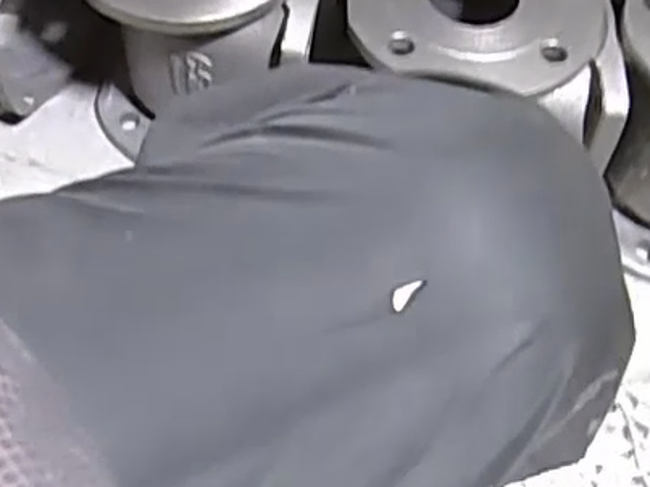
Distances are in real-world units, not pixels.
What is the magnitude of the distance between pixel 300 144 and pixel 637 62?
0.413 m

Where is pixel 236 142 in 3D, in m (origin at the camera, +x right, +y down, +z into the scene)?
(-0.028, -0.031, 0.293)

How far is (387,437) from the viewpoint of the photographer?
0.836 ft

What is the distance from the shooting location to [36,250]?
0.274 metres

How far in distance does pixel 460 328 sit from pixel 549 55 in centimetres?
41.4

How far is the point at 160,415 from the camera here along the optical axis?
0.832 ft

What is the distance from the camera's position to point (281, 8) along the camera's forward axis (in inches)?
25.10

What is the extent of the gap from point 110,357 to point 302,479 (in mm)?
60

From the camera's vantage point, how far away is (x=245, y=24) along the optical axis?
25.57 inches

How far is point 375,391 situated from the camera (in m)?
0.250

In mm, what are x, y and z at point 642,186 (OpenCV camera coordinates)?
(240, -44, 715)

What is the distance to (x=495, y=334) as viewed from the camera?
24.9cm

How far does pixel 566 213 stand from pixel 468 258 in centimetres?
3.5

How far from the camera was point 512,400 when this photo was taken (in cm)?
25.9

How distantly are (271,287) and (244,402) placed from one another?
0.098 feet

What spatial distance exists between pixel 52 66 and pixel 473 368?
0.622 meters

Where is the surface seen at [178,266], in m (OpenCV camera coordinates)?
(-0.040, 0.006, 0.258)

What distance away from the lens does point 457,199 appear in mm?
254
